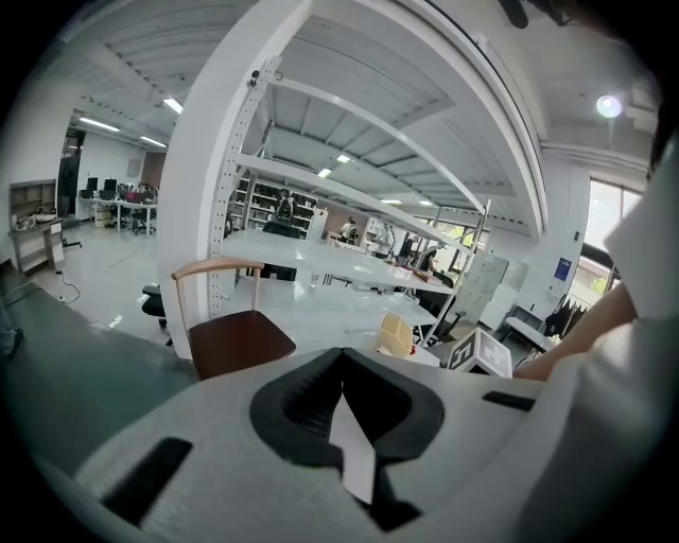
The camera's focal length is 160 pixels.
- The surface at <295, 319> is how far from the camera?
- 98.2 cm
- Check if the surface at <226, 370> is closer to camera than the surface at <481, 262>. Yes or no?
- Yes
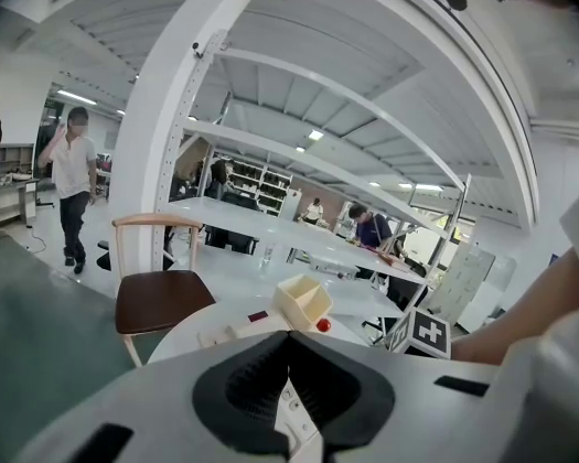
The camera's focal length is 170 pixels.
- The surface at <147, 343> is how far from the camera?
- 38.6 cm
- Check if the surface at <431, 200> is closer to camera than the surface at <143, 165>. Yes or no?
- No
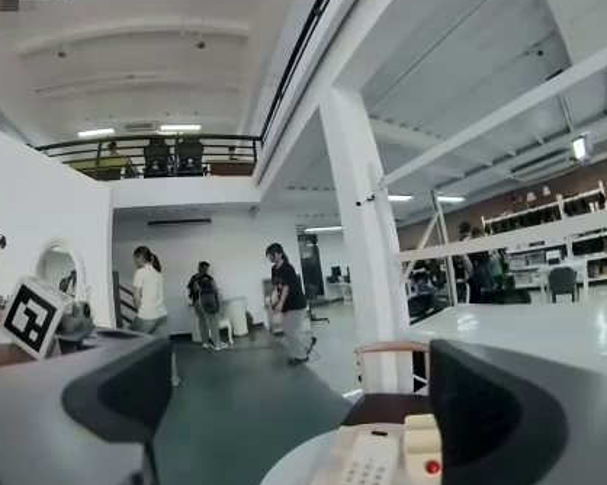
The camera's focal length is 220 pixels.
- The surface at <131, 167> is how far from the camera?
- 315.8 cm
- Check if the surface at <154, 186> is closer to camera than the surface at <353, 340>. Yes or no?
- Yes
